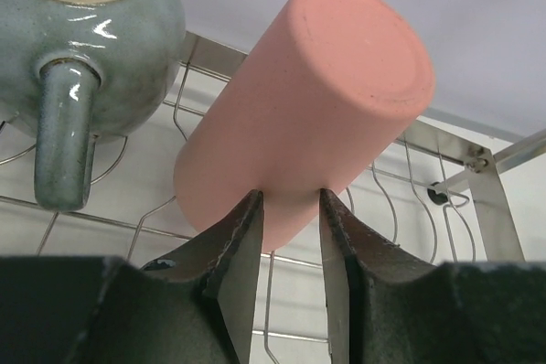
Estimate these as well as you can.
**Question:** If the wrist camera were aimed at the pink mug @ (336, 78), which way should it pan to aim at the grey-blue cup @ (92, 16), left or right?
**Answer:** left

**Question:** If this photo were flipped top-to-bottom, would the pink mug @ (336, 78) appear to the left or right of the grey-blue cup @ (92, 16)?
**Answer:** right

